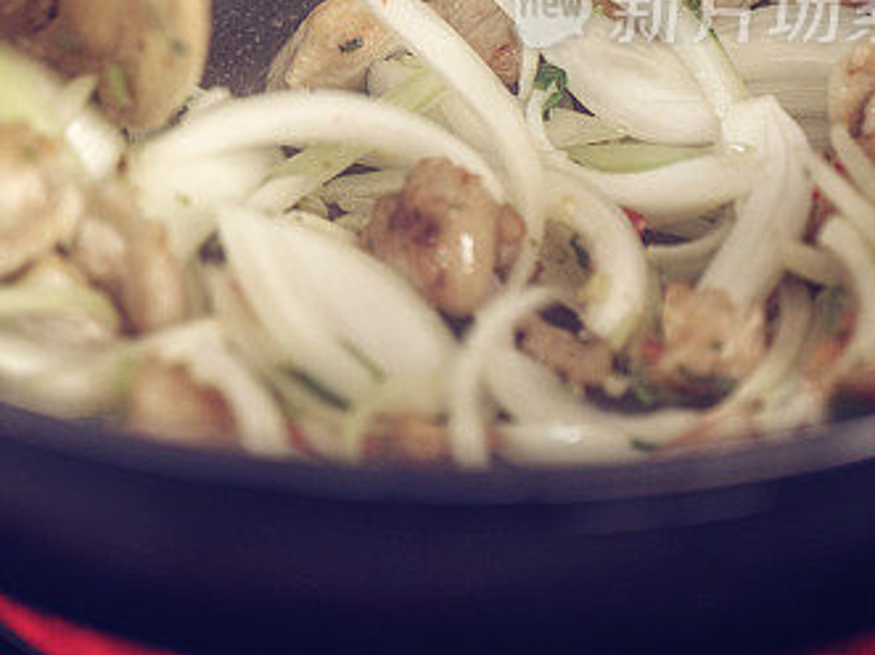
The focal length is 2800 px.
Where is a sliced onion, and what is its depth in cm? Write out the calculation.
Pixel: (305, 130)
Edges: (133, 149), (508, 99)
Span in the image = √((508 − 133)² + (149 − 99)²) = 378 px
Physical span ≈ 7.3 cm
Depth = focal length × physical span ÷ span in the image = 2800 × 7.3 ÷ 378 = 54.1 cm
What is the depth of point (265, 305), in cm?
49.9
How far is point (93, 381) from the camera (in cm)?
47.1
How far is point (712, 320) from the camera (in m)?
0.495
